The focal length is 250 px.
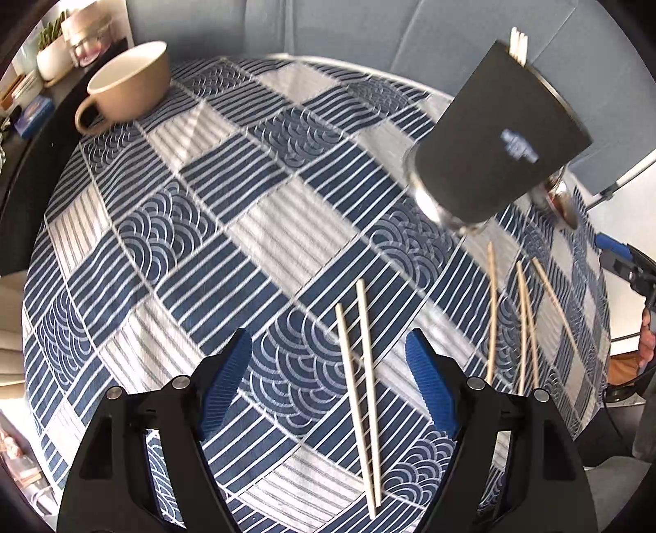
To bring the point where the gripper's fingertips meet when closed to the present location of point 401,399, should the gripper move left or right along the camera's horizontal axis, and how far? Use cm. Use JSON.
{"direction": "right", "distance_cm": 5.6}

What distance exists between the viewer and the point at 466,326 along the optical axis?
19.5cm

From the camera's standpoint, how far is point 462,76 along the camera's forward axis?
257mm

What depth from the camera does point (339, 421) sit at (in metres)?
0.153

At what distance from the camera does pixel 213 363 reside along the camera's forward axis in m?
0.079

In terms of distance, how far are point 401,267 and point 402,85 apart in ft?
0.941

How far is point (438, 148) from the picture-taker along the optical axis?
7.27 inches

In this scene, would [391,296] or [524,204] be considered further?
[524,204]

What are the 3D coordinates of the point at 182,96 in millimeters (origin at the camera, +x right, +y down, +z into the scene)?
(-165, -195, 205)

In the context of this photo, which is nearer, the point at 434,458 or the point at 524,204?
the point at 434,458

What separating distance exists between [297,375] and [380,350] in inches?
2.46

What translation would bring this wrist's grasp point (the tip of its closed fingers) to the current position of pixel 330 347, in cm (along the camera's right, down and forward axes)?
(0.3, 2.1, 3.7)

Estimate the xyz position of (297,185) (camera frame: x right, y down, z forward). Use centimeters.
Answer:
(-2.4, -6.6, 19.9)

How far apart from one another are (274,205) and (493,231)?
233 millimetres

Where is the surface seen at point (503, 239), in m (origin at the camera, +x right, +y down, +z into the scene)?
(0.204, -0.032, 0.239)

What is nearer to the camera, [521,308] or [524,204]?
[521,308]

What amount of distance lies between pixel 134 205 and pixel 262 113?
15.1 centimetres

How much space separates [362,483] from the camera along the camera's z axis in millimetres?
140

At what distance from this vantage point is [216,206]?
0.588 ft

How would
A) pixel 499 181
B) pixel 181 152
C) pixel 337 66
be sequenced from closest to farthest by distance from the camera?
1. pixel 499 181
2. pixel 181 152
3. pixel 337 66

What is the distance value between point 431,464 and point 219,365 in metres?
0.201

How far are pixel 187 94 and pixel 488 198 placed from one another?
0.330 metres

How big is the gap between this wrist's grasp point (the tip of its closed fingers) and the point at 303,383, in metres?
0.053

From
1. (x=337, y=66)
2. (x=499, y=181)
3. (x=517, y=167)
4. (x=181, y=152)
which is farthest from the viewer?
(x=337, y=66)

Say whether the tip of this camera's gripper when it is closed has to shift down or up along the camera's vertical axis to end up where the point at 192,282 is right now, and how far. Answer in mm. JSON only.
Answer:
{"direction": "up", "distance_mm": 24}

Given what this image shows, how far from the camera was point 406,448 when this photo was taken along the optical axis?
155mm

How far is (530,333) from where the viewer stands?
8.34 inches
